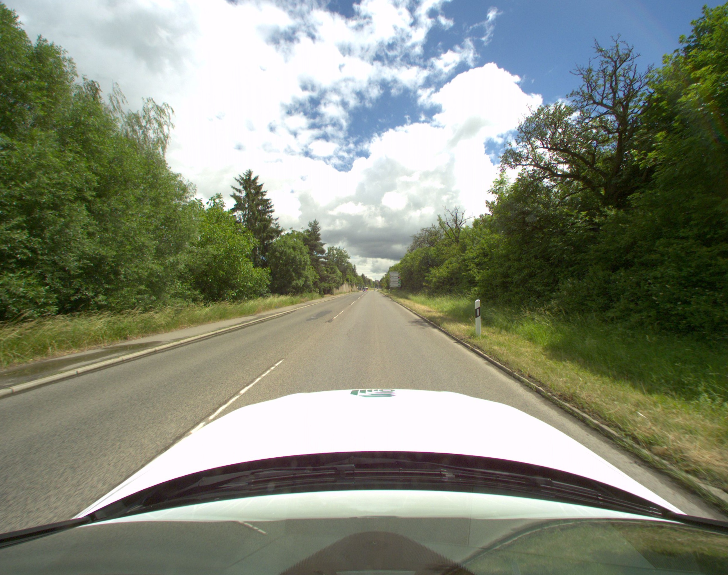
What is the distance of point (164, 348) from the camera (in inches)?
318

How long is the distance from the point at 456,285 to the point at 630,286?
15.7 m

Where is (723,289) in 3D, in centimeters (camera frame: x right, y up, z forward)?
(725, -8, 557)

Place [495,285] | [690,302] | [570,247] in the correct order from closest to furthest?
[690,302], [570,247], [495,285]

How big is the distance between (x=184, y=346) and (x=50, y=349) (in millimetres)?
2969

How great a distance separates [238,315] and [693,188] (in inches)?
768

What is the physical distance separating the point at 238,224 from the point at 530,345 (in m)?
20.0

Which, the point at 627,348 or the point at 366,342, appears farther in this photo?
the point at 366,342

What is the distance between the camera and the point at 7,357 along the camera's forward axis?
6316 mm

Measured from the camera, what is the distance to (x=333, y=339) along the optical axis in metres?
8.16

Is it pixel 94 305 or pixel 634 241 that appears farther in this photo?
pixel 94 305

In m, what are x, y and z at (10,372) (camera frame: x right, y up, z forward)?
(-7.91, -1.88, 6.01)

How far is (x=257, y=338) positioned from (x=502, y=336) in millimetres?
7670

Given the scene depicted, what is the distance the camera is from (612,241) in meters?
8.16

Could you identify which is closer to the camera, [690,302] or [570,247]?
[690,302]

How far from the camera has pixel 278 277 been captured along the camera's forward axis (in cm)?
3209

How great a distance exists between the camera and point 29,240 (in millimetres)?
6954

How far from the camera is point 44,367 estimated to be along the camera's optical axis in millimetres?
6947

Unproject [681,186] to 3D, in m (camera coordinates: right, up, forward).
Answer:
(7.12, 2.22, 6.20)

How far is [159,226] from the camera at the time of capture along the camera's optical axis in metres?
12.6

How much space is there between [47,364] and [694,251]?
15.1 m

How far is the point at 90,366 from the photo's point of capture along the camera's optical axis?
6015 mm

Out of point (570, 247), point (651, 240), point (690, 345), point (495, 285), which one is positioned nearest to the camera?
point (690, 345)
